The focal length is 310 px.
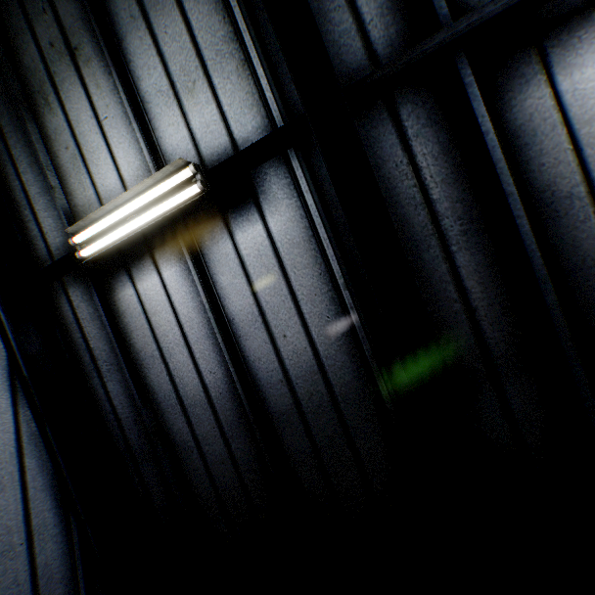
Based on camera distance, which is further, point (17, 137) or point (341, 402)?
point (17, 137)

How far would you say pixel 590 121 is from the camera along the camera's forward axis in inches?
92.0

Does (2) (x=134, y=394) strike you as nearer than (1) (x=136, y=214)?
No

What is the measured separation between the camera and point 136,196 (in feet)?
10.0

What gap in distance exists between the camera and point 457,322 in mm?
2766

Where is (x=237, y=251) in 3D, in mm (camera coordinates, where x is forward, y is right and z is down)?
(3308, -636, -473)

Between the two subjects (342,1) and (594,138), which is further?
(342,1)

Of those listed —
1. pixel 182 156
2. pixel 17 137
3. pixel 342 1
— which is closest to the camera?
pixel 342 1

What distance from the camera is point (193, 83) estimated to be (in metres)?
3.22

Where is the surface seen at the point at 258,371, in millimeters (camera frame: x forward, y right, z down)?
(3405, -422, 813)

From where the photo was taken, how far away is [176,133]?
3.35 metres

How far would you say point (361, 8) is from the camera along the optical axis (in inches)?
106

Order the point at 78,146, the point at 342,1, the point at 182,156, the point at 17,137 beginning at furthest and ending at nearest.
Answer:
1. the point at 17,137
2. the point at 78,146
3. the point at 182,156
4. the point at 342,1

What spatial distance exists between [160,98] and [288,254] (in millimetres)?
2186

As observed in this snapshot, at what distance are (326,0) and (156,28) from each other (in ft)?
5.90

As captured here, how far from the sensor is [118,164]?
3613mm

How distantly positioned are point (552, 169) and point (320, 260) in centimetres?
196

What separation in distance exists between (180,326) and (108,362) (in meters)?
1.26

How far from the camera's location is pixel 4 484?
128 inches

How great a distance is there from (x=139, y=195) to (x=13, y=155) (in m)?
2.52

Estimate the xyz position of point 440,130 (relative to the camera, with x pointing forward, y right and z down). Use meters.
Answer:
(2.63, 1.19, -1.39)

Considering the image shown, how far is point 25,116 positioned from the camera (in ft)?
12.5

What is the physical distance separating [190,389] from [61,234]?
102 inches
